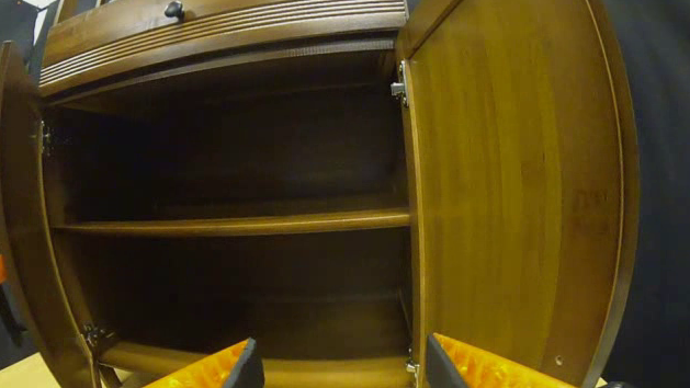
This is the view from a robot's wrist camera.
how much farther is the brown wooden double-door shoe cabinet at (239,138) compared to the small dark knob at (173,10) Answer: 39.8 centimeters
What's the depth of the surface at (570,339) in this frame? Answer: 11.4 centimeters
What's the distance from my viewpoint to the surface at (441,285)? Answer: 31.3 centimeters
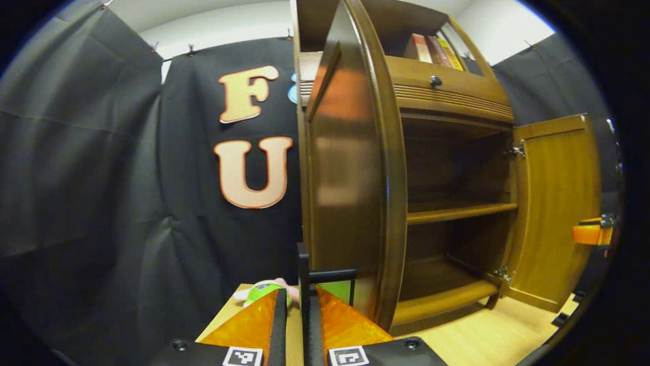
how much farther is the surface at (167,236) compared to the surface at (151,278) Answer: 13.0 centimeters
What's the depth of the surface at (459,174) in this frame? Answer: 70.3 centimeters
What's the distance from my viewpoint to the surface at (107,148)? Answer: 43.1 centimeters
